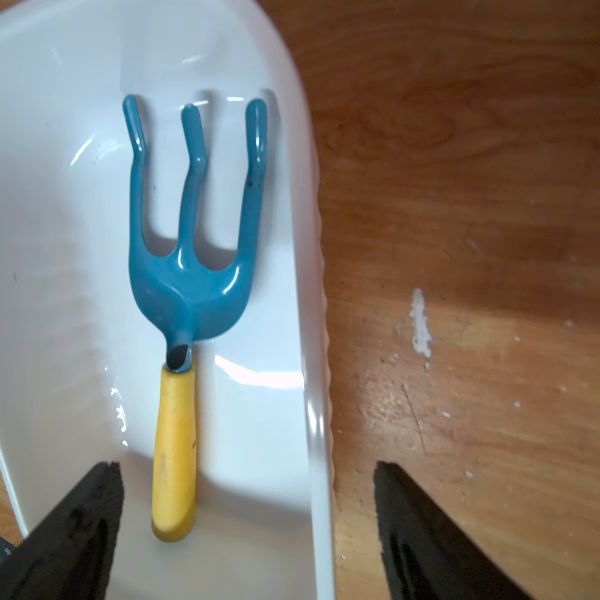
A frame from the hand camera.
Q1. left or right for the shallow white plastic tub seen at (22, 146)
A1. left

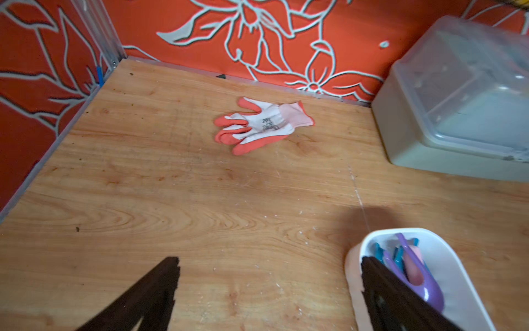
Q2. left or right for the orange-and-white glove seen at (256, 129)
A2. left

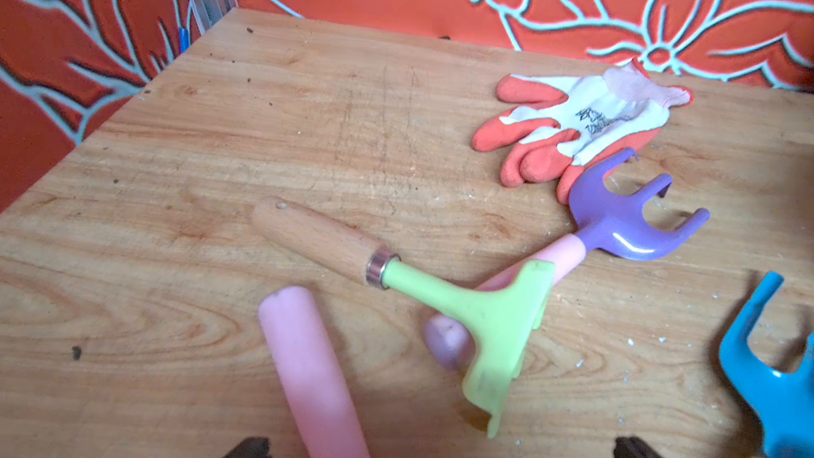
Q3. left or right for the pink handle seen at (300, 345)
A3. left

